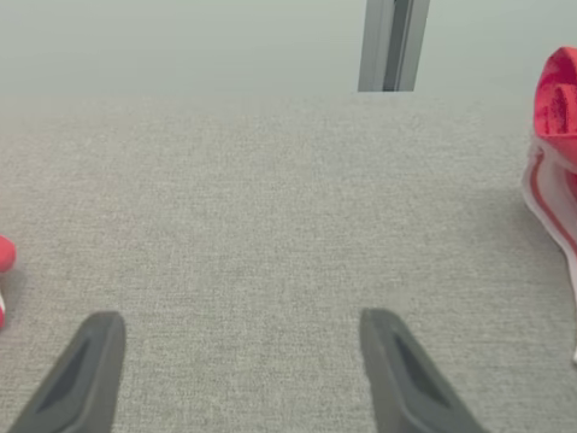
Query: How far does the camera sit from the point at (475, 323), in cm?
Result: 23 centimeters
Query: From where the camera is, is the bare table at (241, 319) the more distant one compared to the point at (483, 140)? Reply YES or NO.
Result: NO
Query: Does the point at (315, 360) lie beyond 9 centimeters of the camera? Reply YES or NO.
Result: YES
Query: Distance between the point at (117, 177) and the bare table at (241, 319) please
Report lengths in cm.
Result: 13 centimeters
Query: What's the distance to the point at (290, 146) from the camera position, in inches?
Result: 14 inches
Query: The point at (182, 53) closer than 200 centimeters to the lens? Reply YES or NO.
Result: YES
